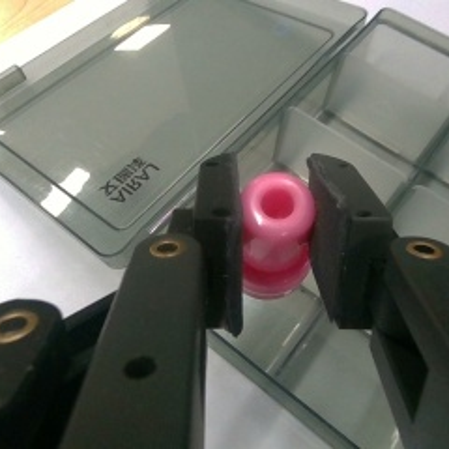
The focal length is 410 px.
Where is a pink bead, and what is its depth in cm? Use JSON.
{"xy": [275, 232], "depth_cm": 10.3}
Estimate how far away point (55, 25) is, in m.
0.259
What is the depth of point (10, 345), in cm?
5.7
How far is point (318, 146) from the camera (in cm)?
18.5
